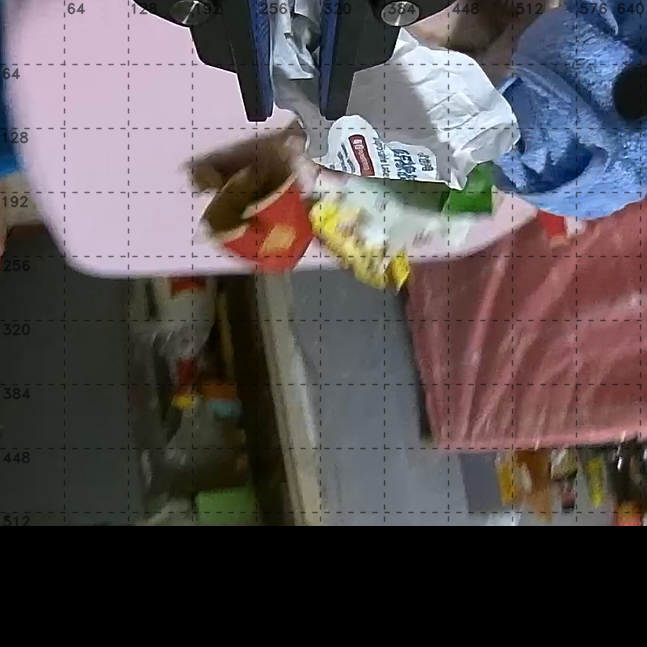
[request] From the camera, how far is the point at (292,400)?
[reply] Roughly 0.870 meters.
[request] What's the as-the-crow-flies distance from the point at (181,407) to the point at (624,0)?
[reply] Estimated: 1.879 meters.
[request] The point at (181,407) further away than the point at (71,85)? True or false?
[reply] true
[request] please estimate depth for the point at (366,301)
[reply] It's about 0.958 meters away.
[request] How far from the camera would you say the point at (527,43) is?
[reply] That's 0.157 meters.
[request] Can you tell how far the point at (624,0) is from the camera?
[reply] It's about 0.135 meters away.
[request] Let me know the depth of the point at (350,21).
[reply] I'd estimate 0.079 meters.
